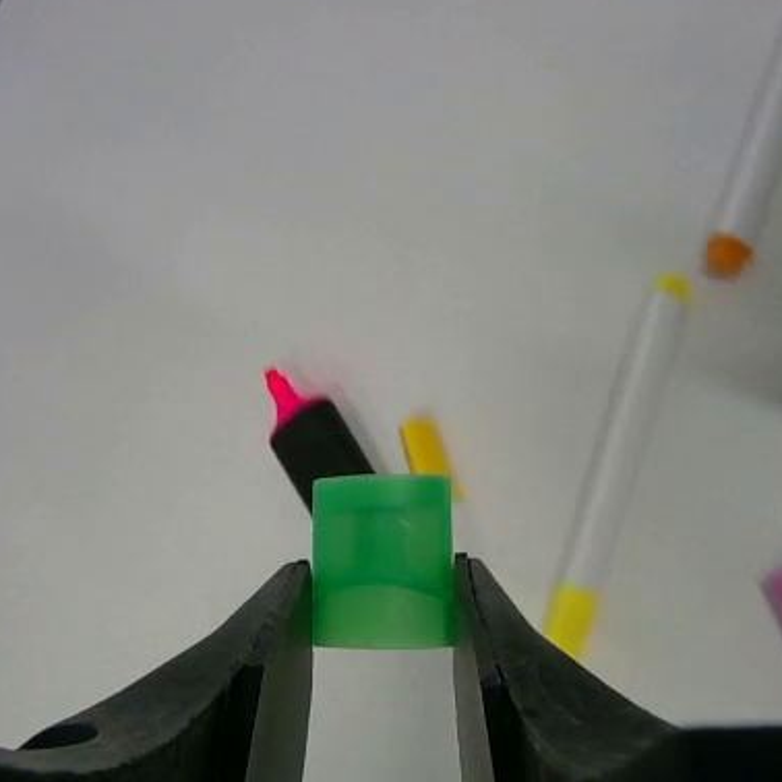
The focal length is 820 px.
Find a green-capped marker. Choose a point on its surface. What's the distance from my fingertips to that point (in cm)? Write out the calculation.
Where the fingertips would meet: pixel (385, 581), depth ≈ 14.9 cm
Green-capped marker: pixel (383, 588), depth ≈ 13.9 cm
Forward = object depth - fingertip depth = 13.9 - 14.9 = -1.0 cm
Right of the fingertips ≈ 0.0 cm
Down from the fingertips ≈ 0.0 cm
Total distance = √(forward² + right² + down²) = √((-1.0)² + 0.0² + 0.0²) = 1.0 cm
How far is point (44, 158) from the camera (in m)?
0.404
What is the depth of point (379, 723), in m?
0.255
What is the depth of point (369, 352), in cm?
28.4
